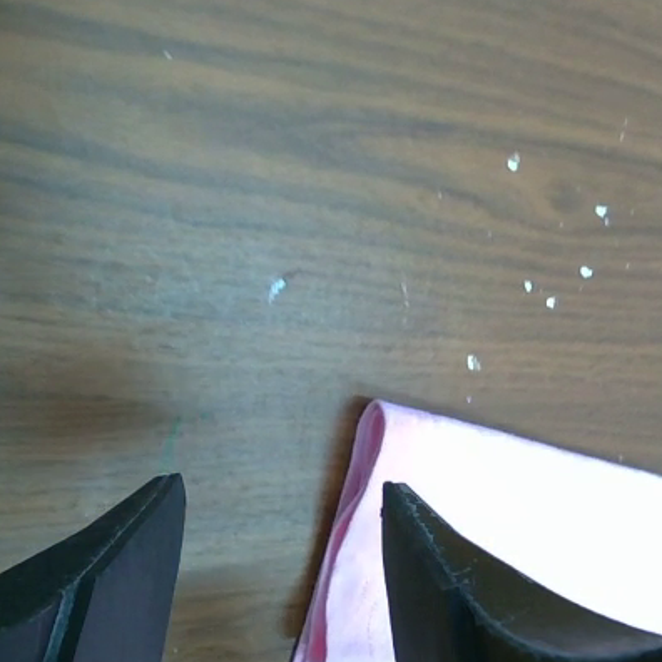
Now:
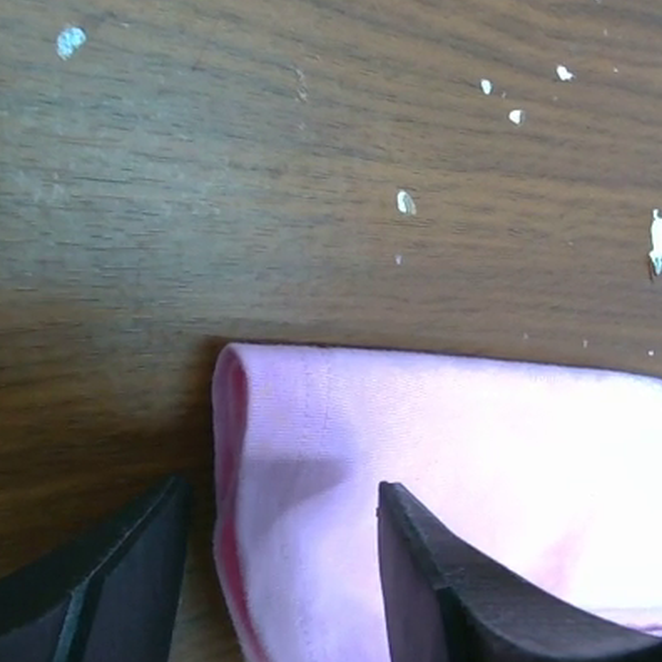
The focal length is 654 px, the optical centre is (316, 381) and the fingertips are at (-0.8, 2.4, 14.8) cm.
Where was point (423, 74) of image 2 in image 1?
[483, 283]
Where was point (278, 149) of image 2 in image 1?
[390, 335]
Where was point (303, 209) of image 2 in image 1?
[405, 370]
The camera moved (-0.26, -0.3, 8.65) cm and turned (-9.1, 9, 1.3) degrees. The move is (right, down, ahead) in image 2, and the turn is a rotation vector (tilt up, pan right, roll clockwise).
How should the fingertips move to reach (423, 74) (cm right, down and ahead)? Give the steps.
Match in image 1: (483, 283)
Lens distortion: small
Without the rotation = (483, 283) rotated by (9.1, -9, -1.3) degrees = (377, 175)
Disparity in y = 175 − 74 = 101 px
Pixels from centre = 175 − 381 = -206 px
Depth = (focal length × move down − pixels from centre × move ahead) / disparity = (654 × (-0.3) − (-206) × 8.65) / 101 = (-196.2 − (-1781.9)) / 101 = 1585.7 / 101 = 15.7 cm
Right of the camera = (x − centre x) × depth / focal length = (423 − 316) × 15.7 / 654 = 2.6 cm
Down from the camera = (y − centre y) × depth / focal length = (74 − 381) × 15.7 / 654 = -7.4 cm
Offset = (right, down, depth) − fingertips = (2.6, -7.4, 15.7) − (-0.8, 2.4, 14.8) = (3.4, -9.8, 0.9) cm
Between the fingers? no
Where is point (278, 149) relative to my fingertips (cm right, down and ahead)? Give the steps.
Match in image 1: (390, 335)
Lens distortion: small
Without the rotation = (390, 335) rotated by (9.1, -9, -1.3) degrees = (285, 228)
Disparity in y = 228 − 149 = 79 px
Pixels from centre = 228 − 381 = -153 px
Depth = (focal length × move down − pixels from centre × move ahead) / disparity = (654 × (-0.3) − (-153) × 8.65) / 79 = (-196.2 − (-1323.45)) / 79 = 1127.25 / 79 = 14.3 cm
Right of the camera = (x − centre x) × depth / focal length = (278 − 316) × 14.3 / 654 = -0.8 cm
Down from the camera = (y − centre y) × depth / focal length = (149 − 381) × 14.3 / 654 = -5.1 cm
Offset = (right, down, depth) − fingertips = (-0.8, -5.1, 14.3) − (-0.8, 2.4, 14.8) = (0.0, -7.5, -0.5) cm
Between the fingers? no
